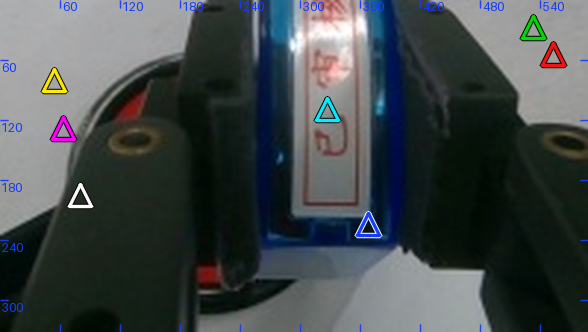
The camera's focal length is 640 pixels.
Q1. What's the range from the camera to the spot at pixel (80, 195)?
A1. 66 mm

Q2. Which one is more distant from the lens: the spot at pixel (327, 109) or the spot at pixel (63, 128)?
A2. The spot at pixel (63, 128)

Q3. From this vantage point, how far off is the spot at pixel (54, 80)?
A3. 176 mm

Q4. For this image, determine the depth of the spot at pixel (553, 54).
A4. 205 mm

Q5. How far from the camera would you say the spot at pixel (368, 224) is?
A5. 91 mm

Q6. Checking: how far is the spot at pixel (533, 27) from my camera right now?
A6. 207 mm

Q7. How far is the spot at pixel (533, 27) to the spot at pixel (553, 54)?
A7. 11 mm

